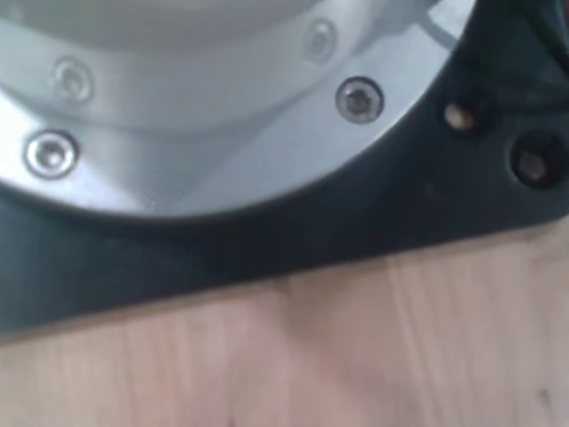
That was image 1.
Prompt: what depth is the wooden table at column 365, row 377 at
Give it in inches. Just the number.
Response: 7.1

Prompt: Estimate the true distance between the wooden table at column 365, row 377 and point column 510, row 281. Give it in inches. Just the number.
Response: 1.3

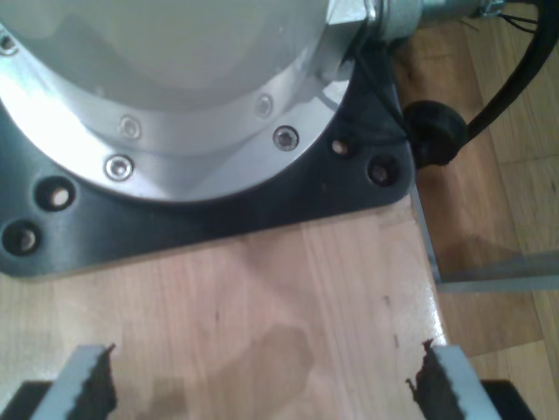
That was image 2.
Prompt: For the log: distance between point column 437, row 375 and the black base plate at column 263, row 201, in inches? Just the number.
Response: 3.0

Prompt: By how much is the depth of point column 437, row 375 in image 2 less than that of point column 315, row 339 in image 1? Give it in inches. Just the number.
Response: 2.5

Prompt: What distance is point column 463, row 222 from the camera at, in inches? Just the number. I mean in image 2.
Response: 41.5

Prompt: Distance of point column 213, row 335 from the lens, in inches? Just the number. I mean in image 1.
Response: 7.1

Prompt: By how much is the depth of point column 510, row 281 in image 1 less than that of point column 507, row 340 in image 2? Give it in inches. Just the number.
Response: 32.4

